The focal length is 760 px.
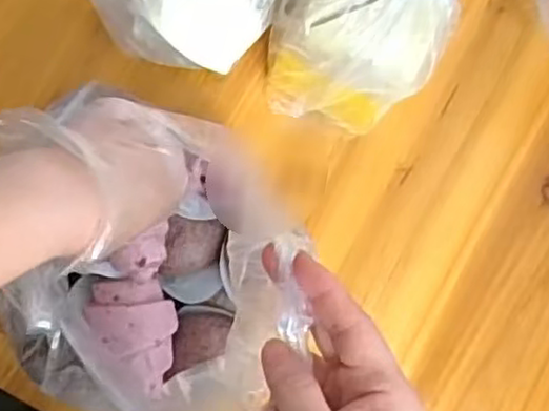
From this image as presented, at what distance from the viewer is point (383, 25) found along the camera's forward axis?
54.6 centimetres

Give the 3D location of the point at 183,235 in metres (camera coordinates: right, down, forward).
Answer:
(-0.065, 0.022, 0.545)

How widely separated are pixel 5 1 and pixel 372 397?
0.437m

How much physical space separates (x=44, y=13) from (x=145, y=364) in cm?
28.9

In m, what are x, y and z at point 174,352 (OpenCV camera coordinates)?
(-0.072, 0.106, 0.547)

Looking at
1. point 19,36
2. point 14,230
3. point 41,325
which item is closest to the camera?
point 14,230

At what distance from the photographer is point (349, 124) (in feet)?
2.035

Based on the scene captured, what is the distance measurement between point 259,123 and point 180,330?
0.615 feet

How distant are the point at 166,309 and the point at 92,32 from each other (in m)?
0.232

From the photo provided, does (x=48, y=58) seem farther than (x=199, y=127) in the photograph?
Yes

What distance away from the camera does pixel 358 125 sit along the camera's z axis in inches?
24.28

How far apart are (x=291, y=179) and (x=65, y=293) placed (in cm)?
22.9

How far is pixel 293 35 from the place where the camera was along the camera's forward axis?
0.563m

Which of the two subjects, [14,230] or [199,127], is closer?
[14,230]

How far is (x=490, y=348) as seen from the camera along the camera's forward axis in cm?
67.2

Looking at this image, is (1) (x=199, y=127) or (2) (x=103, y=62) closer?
(1) (x=199, y=127)

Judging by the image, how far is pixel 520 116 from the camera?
2.254 feet

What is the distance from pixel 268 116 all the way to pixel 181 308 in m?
0.181

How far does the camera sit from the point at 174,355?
0.547m

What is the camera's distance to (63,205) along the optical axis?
0.372m

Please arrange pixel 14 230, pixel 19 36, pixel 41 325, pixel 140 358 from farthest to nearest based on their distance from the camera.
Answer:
pixel 19 36 → pixel 140 358 → pixel 41 325 → pixel 14 230

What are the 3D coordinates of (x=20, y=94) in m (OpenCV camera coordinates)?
(-0.202, -0.089, 0.595)

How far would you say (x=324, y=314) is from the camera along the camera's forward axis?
353 millimetres
